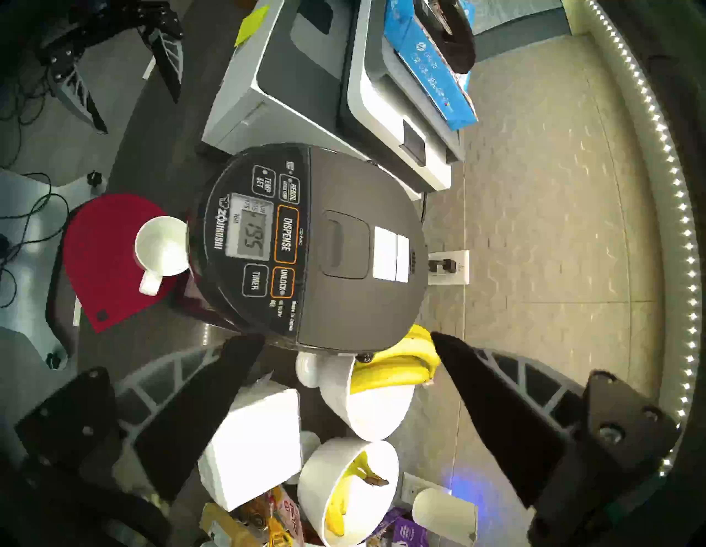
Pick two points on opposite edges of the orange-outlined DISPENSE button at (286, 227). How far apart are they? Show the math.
Physical size ≈ 4.5 cm
Endpoints: (285, 263), (288, 206)
Size in pixels = √((288 - 285)² + (263 - 206)²) = 57 px
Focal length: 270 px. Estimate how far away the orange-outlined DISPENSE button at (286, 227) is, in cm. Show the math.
Depth = focal length · physical size / size in pixels = 270 · 4.5 / 57 = 21.3 cm
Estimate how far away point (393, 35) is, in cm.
30.9
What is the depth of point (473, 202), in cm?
58.2
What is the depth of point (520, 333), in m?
0.474
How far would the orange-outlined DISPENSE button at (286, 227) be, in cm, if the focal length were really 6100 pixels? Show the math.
Depth = focal length · physical size / size in pixels = 6100 · 4.5 / 57 = 481.6 cm
